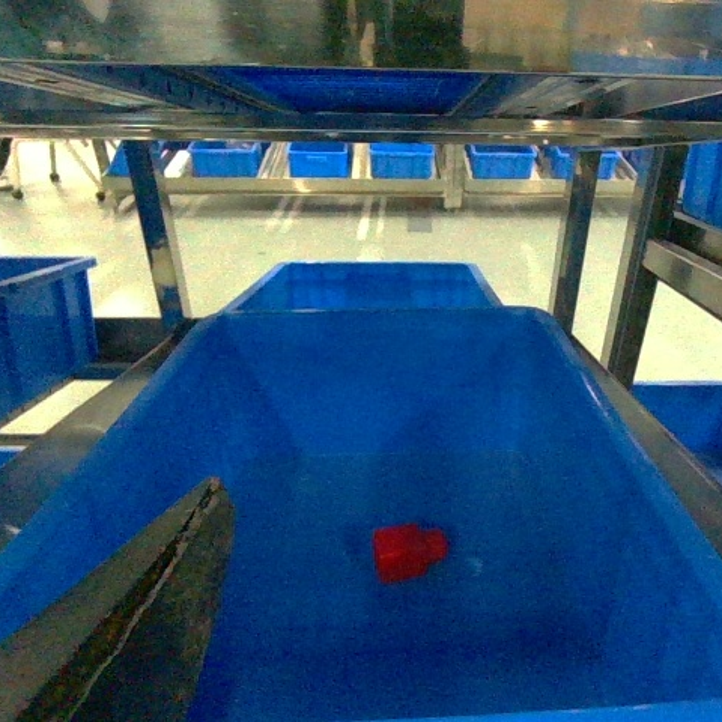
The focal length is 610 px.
Q1. how far to strafe and how far to raise or lower to aim at the red block near (412, 552)
A1. Correction is 2.3 cm left and 29.7 cm down.

